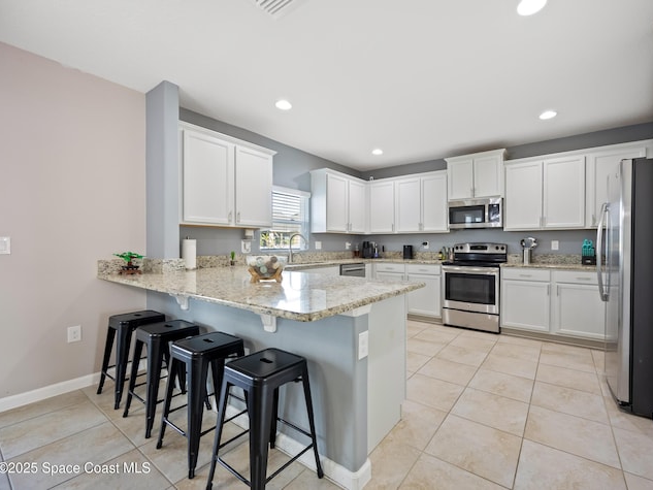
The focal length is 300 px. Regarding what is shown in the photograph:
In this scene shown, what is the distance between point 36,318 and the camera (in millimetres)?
2276

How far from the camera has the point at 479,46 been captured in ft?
7.20

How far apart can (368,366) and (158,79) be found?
9.35 feet

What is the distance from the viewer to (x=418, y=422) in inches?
79.6

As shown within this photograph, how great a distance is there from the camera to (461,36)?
2.09 m

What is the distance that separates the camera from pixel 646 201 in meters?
2.11

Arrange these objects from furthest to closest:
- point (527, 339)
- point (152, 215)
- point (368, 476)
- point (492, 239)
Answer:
point (492, 239) → point (527, 339) → point (152, 215) → point (368, 476)

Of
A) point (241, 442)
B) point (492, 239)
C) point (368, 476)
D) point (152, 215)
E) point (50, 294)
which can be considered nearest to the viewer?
point (368, 476)

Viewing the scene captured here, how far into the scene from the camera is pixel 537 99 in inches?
117

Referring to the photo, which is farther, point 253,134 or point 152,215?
point 253,134

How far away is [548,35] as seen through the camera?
6.78 ft

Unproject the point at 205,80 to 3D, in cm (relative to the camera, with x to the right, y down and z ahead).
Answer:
(-106, -144, 266)

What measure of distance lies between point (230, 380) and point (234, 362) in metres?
0.08

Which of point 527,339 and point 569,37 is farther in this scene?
point 527,339

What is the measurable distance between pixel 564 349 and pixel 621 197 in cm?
207

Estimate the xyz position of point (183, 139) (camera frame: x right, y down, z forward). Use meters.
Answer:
(-1.36, -1.00, 2.88)

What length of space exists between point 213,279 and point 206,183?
4.08ft

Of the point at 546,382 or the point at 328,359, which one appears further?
the point at 546,382

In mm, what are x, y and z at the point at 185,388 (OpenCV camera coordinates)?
(-1084, 1098, 2322)

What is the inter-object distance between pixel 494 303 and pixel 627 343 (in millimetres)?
1849

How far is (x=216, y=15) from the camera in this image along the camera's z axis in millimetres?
1916

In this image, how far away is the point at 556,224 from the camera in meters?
3.87

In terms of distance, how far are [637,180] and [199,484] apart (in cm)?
331
